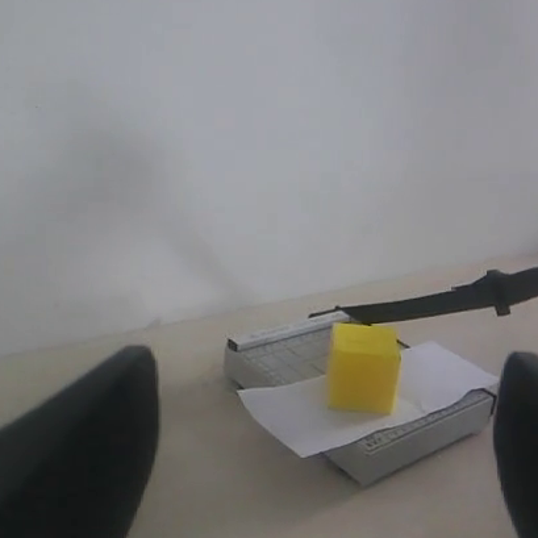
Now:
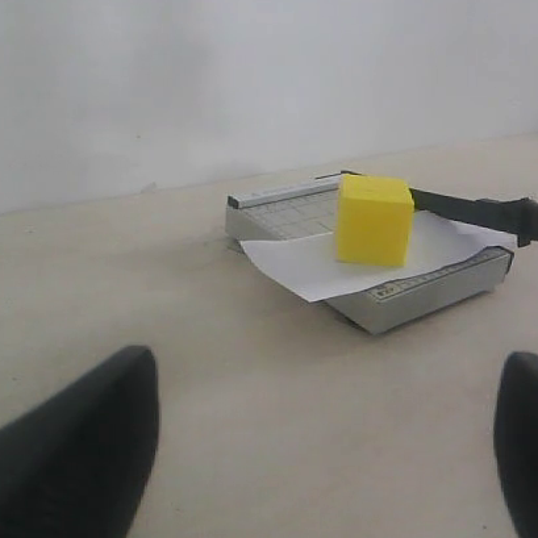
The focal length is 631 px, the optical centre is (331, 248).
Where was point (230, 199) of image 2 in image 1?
[230, 342]
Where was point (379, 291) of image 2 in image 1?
[368, 442]
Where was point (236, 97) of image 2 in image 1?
[237, 239]
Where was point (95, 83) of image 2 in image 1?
[110, 235]
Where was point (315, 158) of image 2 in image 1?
[310, 288]
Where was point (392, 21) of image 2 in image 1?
[381, 166]
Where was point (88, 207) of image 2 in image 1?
[96, 347]
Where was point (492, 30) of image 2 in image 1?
[474, 168]
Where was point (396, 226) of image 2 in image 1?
[384, 377]
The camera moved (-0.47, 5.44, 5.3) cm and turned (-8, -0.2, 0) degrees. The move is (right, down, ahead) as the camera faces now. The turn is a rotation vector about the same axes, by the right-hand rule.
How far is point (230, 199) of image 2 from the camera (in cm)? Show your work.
In image 1: (230, 342)
Lens distortion: small
With the camera's turn undone = (230, 342) rotated by (8, 0.2, 0) degrees = (233, 253)
Shift in y = 253 − 199 = 54 px
Pixels from centre = 253 − 248 = 5 px
Depth = (focal length × move down − pixels from centre × move ahead) / shift = (631 × 5.44 − 5 × 5.3) / 54 = (3432.64 − 26.5) / 54 = 3406.14 / 54 = 63.1 cm
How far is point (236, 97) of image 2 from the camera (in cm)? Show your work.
In image 1: (237, 239)
Lens distortion: small
With the camera's turn undone = (237, 239) rotated by (8, 0.2, 0) degrees = (238, 150)
Shift in y = 150 − 97 = 53 px
Pixels from centre = 150 − 248 = -98 px
Depth = (focal length × move down − pixels from centre × move ahead) / shift = (631 × 5.44 − (-98) × 5.3) / 53 = (3432.64 − (-519.4)) / 53 = 3952.04 / 53 = 74.6 cm
